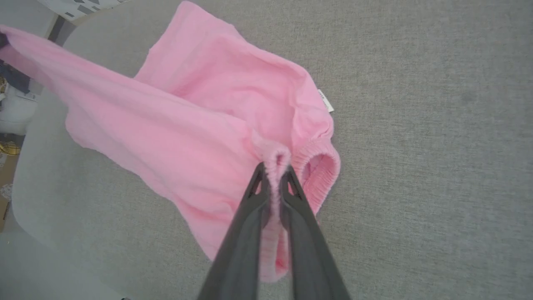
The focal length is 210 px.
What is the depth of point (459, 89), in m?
0.151
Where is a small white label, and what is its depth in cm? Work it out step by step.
Pixel: (326, 100)
Endpoints: (320, 89), (332, 112)
Apparent size = sqrt((332 - 320)^2 + (112 - 89)^2) = 26 px
True size ≈ 2.4 cm
Depth = focal length * true size / apparent size = 210 * 2.4 / 26 = 19.4 cm
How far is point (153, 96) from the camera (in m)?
0.163
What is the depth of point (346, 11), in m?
0.201
